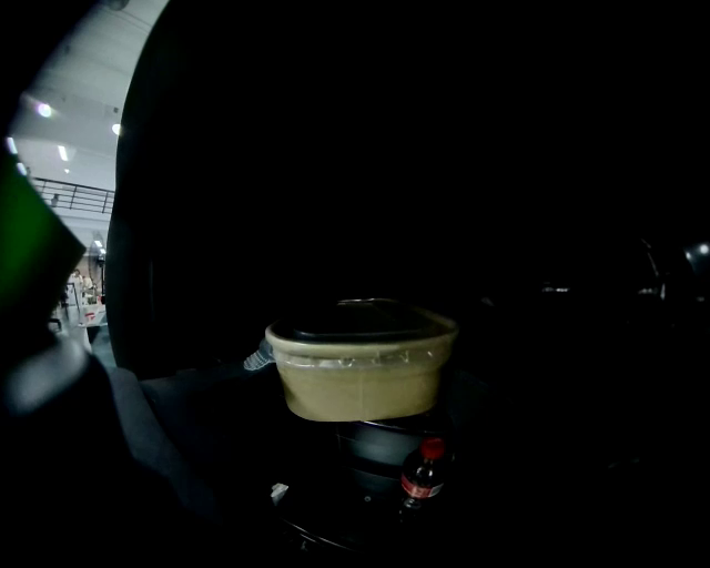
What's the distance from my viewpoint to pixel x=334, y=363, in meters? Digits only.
0.065
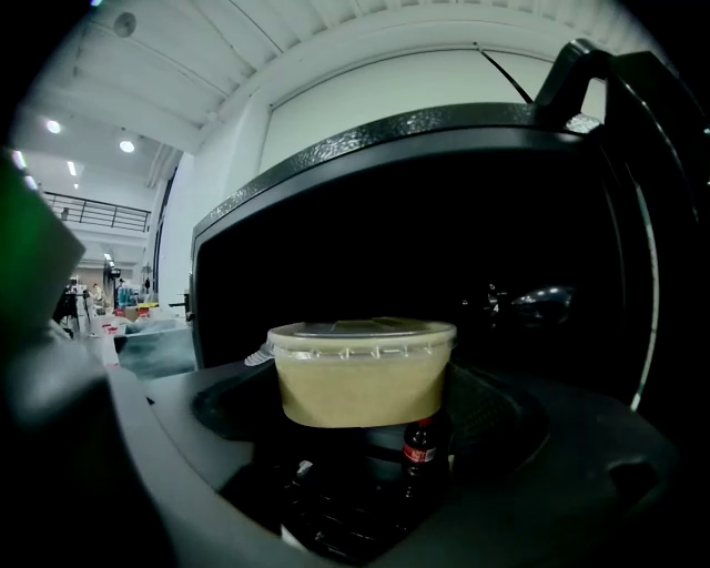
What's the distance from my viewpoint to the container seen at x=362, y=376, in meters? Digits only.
0.065
